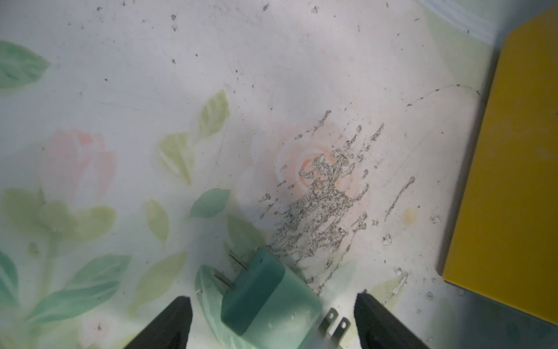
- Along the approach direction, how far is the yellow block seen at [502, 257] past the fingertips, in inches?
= 1
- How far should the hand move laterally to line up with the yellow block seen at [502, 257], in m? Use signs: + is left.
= -0.15
